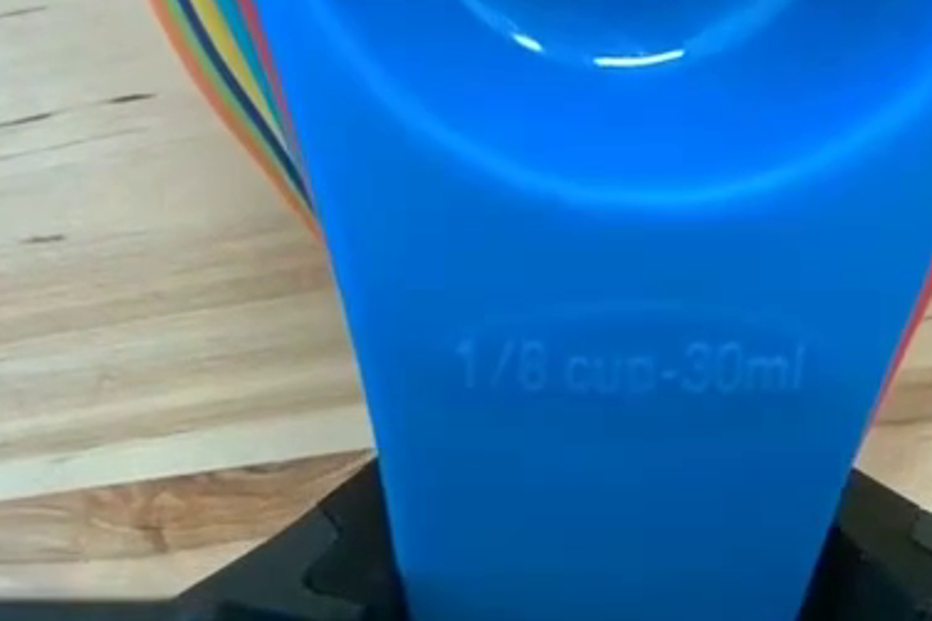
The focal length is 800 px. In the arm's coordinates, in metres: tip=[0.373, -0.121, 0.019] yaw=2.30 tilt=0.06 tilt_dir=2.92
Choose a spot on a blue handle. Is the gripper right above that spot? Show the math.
Blue handle: at (648, 65)
Going straight down, the gripper lands at: (603, 445)
Offset right in the picture ≈ -0.004 m
Offset up in the picture ≈ 0.050 m
Picture right, in the arm's axes = (cos(yaw), sin(yaw)) = (cos(2.30), sin(2.30)) = (-0.666, 0.746)
Picture up, in the arm's axes = (-sin(yaw), cos(yaw)) = (-0.746, -0.666)
Move = offset right * picture right + offset up * picture up = -0.004 * (-0.666, 0.746) + 0.050 * (-0.746, -0.666) = (-0.035, -0.036) m
New position = tip + move = (0.373, -0.121) + (-0.035, -0.036) = (0.338, -0.157) m
Length of the move = sqrt((-0.035)^2 + (-0.036)^2) = 0.050 m
Lined up (within 0.02 m)? 0.050 >= 0.02, so no
